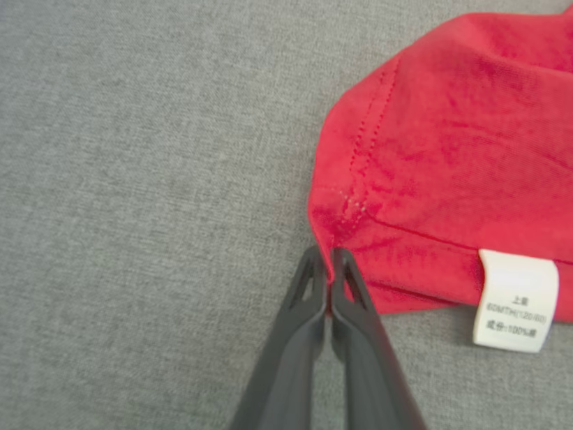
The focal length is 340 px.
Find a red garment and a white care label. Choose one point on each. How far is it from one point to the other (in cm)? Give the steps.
Red garment: pixel (545, 140), depth ≈ 10.6 cm
White care label: pixel (517, 302), depth ≈ 10.1 cm
Difference across the image ≈ 5.2 cm
Depth difference = 10.6 − 10.1 = 0.5 cm
Straight-line distance = √(difference across the image² + depth difference²) = √(5.2² + 0.5²) = 5.2 cm
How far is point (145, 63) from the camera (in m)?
0.13
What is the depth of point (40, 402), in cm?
9.1
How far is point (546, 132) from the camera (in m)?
0.10
